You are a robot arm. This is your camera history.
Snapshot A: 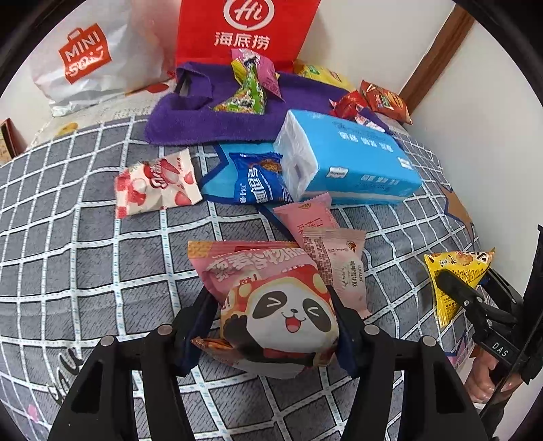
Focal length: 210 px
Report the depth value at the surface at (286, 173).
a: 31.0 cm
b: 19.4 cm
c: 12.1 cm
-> b
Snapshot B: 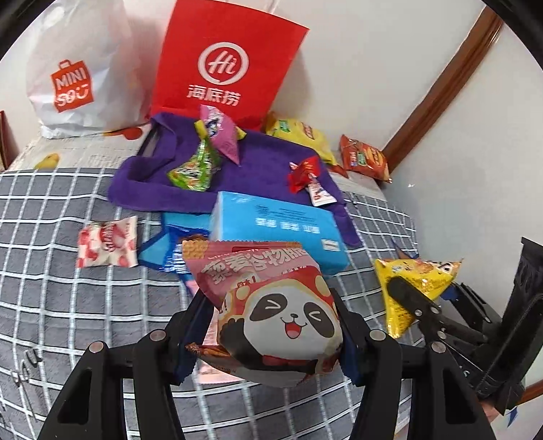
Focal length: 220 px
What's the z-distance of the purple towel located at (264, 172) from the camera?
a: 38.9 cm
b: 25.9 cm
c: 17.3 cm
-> a
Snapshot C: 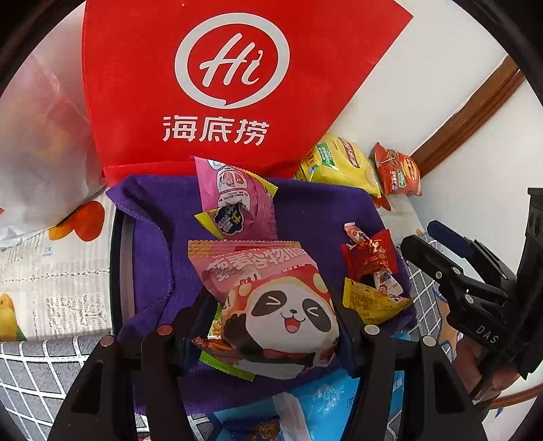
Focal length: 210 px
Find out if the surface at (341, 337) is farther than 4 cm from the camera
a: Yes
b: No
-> a
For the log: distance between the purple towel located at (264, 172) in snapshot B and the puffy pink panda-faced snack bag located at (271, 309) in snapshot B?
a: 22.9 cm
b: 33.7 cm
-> b
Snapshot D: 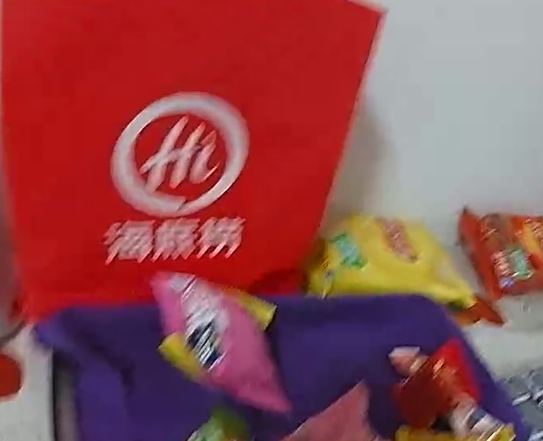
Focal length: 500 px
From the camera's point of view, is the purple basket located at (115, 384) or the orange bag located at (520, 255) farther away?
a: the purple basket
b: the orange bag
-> b
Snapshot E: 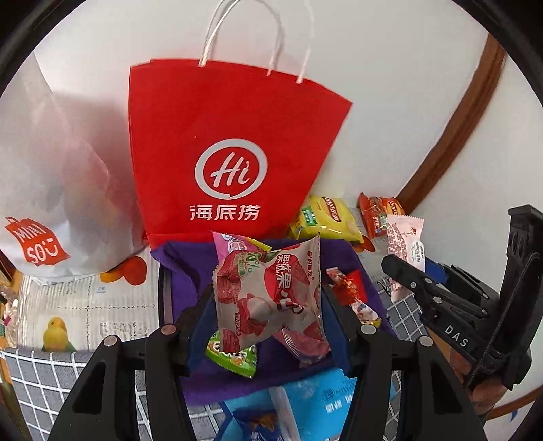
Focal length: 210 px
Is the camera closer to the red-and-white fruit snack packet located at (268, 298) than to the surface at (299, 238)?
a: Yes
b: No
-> a
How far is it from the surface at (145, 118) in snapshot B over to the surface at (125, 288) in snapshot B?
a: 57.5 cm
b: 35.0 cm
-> b
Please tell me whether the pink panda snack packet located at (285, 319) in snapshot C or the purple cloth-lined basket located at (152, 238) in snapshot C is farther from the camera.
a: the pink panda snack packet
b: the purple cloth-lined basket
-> b
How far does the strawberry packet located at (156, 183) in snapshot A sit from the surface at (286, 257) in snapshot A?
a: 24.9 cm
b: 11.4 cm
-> b
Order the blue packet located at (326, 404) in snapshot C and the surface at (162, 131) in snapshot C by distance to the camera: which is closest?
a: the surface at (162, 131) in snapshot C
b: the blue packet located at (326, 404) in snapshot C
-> b
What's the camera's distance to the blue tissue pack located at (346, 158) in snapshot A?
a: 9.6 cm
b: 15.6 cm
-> b
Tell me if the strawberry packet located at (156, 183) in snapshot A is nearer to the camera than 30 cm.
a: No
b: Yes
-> b
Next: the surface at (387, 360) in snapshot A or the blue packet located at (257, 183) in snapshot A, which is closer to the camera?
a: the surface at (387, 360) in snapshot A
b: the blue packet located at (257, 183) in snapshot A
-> a
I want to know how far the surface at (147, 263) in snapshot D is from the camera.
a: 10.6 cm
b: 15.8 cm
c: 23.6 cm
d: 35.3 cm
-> d
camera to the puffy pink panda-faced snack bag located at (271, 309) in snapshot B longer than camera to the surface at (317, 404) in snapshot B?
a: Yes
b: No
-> b
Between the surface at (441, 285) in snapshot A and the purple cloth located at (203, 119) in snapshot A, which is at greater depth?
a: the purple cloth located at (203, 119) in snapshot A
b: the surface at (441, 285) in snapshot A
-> a
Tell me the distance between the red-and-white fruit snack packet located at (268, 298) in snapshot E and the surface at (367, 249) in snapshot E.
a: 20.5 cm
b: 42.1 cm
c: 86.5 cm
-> b
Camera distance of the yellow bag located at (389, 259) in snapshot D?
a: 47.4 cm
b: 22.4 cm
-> a
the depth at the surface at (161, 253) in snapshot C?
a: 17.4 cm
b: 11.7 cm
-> a
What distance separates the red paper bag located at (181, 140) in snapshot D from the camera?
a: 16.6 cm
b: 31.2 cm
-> b
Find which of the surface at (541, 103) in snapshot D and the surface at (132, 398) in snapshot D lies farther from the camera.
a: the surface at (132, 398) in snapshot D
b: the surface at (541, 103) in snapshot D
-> b
